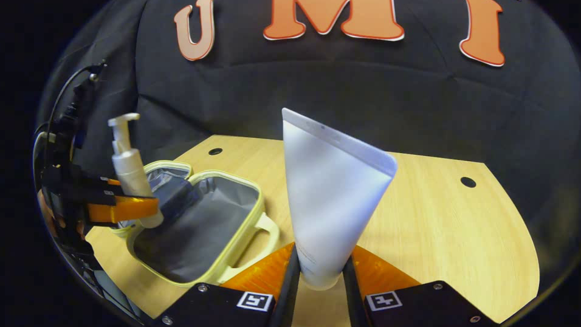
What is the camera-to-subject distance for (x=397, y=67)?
35.9cm

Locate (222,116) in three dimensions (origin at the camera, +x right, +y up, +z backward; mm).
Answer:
(-258, 194, -674)

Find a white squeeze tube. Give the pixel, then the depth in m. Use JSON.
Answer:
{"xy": [330, 196], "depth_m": 0.072}

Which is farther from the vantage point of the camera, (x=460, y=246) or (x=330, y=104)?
(x=330, y=104)

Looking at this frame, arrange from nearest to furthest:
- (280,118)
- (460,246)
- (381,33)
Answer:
(460,246), (381,33), (280,118)

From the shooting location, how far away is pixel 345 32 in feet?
1.132

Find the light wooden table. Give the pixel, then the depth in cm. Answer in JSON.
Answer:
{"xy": [443, 228], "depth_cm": 28.2}

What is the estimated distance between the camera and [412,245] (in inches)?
10.71

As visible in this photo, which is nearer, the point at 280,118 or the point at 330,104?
the point at 330,104

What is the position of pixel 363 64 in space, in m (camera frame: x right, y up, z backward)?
(0.168, 0.273, -0.388)

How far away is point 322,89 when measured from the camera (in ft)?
1.566

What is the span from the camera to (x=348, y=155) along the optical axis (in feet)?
0.205

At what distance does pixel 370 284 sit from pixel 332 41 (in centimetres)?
50.7

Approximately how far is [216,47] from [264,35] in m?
0.181

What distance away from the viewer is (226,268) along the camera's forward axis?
0.236 metres

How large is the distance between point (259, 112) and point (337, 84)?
0.270 metres

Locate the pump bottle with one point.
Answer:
[130, 172]

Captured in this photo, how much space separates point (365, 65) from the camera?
388 millimetres

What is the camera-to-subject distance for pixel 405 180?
1.414 feet

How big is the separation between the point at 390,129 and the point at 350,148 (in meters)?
0.504
